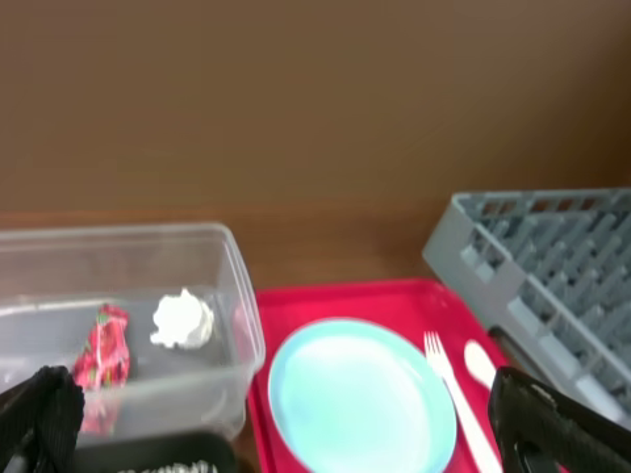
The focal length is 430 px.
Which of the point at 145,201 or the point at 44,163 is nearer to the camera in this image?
the point at 44,163

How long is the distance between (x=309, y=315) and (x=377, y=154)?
1.009ft

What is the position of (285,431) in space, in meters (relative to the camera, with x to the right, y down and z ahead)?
(-0.027, 0.174, 0.378)

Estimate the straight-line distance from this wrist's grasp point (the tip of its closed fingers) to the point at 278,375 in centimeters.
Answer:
33.9

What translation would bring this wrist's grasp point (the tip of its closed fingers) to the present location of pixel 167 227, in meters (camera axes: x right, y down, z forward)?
(-0.144, -0.043, 0.332)

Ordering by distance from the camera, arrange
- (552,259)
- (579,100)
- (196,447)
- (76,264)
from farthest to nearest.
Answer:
(579,100) → (552,259) → (76,264) → (196,447)

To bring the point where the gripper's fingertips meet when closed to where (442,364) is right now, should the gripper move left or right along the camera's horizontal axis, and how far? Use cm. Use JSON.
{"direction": "right", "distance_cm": 14.7}

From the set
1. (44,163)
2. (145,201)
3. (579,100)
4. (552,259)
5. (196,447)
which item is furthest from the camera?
(579,100)

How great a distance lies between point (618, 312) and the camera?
1.933 ft

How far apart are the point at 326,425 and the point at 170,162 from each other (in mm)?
393

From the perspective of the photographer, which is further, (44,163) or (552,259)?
(552,259)

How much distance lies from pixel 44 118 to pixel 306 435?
0.47 metres

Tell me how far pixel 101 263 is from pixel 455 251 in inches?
17.33

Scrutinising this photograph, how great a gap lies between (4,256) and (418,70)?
1.846ft

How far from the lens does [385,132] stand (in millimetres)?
666

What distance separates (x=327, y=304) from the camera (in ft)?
1.72

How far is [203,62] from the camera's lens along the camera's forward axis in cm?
51.2

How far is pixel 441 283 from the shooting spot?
0.61m

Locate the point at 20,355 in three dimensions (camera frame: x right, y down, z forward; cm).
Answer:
(-28.2, 11.4, 38.5)

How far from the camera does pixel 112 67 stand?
0.48m

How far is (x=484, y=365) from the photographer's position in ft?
1.60

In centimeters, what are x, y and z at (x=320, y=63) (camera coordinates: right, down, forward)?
(0.5, -22.8, 56.4)

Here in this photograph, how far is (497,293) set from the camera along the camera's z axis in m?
0.53

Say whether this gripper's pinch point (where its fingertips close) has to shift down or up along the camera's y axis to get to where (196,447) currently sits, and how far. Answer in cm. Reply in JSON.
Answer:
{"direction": "down", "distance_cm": 13.7}

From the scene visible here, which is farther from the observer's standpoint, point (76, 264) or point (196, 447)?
point (76, 264)

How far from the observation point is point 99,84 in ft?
1.60

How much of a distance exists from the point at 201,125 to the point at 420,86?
321mm
